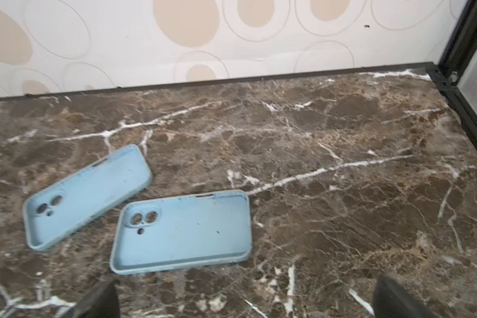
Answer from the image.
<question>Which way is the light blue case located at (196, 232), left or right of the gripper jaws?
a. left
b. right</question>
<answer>a</answer>
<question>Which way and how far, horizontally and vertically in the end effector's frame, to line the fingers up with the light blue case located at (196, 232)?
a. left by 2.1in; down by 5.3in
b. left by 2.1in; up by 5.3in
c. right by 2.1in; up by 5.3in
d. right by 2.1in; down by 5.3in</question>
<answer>a</answer>
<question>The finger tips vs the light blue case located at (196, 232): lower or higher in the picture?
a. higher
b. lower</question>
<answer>b</answer>
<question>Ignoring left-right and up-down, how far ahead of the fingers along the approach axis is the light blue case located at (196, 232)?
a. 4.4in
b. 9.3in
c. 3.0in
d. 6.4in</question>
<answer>d</answer>
